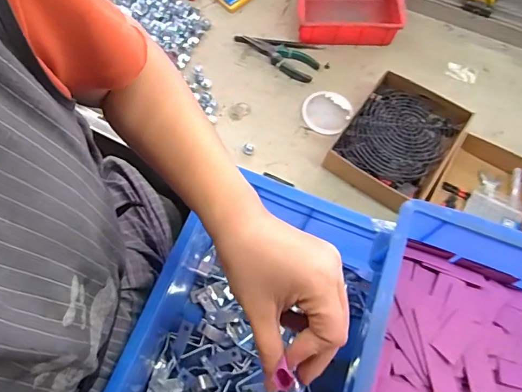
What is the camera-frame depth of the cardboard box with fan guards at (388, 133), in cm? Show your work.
Edge pixels: (432, 91), (370, 198)
Actual size across the line of sight ~ 21.0 cm
Size in pixels = sqrt((432 - 370)**2 + (198 - 91)**2) = 124 px
Focal length ~ 420 px
Depth = focal length * actual size / size in pixels = 420 * 21.0 / 124 = 71.1 cm
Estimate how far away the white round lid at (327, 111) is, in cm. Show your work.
Edge pixels: (300, 113), (353, 113)
Actual size across the line of sight ~ 9.7 cm
Size in pixels = 353 - 300 = 53 px
Depth = focal length * actual size / size in pixels = 420 * 9.7 / 53 = 76.9 cm
